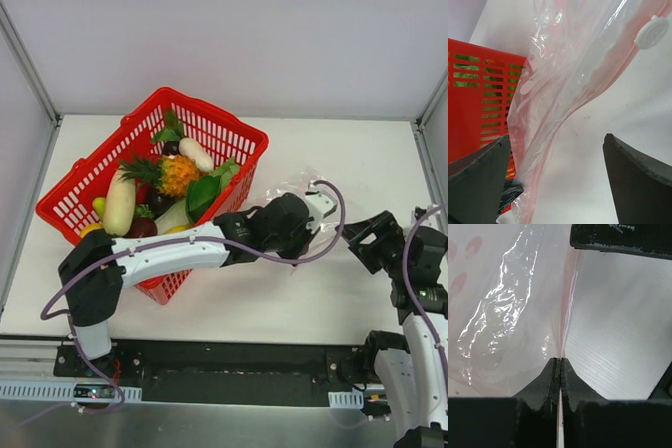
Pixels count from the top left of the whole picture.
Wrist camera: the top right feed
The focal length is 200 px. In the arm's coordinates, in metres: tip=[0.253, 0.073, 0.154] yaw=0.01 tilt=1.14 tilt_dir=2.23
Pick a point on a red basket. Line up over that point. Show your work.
Red basket: pixel (453, 103)
Spot straight below the gripper: (649, 123)
Gap right in the image ≈ -0.261 m
Gap up in the image ≈ 0.021 m
Image right, in the arm's axes = (cos(yaw), sin(yaw)) = (cos(0.01), sin(0.01)) = (1.000, 0.010)
Image up, in the arm's axes = (-sin(yaw), cos(yaw)) = (-0.010, 1.000)
Move = gap right × image right + gap up × image up = -0.261 × (1.000, 0.010) + 0.021 × (-0.010, 1.000) = (-0.261, 0.018) m
Target = tip + move = (0.253, 0.073) + (-0.261, 0.018) = (-0.008, 0.091) m
Length of the move = √((-0.261)² + 0.018²) = 0.262 m
Lined up before the move (within 0.02 m)? 0.262 ≥ 0.02, so no
